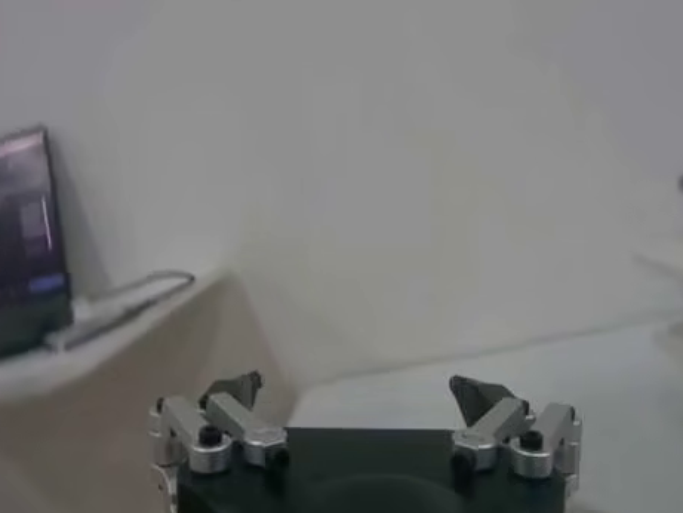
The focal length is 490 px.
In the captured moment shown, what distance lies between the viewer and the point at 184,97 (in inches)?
26.26

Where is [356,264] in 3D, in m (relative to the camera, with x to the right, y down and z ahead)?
(0.020, 0.011, 0.666)

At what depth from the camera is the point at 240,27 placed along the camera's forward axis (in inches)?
25.28

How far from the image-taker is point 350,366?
27.14 inches

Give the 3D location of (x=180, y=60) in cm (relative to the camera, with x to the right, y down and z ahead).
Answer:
(-21.9, -26.6, 66.1)

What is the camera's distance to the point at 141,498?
77.8 cm

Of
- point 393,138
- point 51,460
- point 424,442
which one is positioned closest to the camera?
point 424,442

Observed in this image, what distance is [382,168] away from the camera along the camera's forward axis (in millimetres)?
641

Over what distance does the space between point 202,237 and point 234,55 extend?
0.250 meters

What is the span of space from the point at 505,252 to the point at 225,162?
395mm

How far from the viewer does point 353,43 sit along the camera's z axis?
624 millimetres

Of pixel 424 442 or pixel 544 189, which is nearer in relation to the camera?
pixel 424 442

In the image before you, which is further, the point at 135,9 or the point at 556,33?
the point at 135,9

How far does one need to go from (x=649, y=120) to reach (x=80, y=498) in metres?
1.008

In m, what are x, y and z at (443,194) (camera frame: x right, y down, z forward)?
(0.133, -0.080, 0.635)

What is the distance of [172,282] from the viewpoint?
56.7 centimetres

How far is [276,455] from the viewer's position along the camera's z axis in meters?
0.149

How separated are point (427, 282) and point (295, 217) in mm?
199

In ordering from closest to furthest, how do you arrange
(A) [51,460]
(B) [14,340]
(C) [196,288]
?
(B) [14,340], (C) [196,288], (A) [51,460]

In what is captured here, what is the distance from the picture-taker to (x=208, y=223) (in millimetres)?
688

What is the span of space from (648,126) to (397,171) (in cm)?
30.6

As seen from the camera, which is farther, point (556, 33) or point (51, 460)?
point (51, 460)

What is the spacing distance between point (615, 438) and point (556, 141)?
0.352m
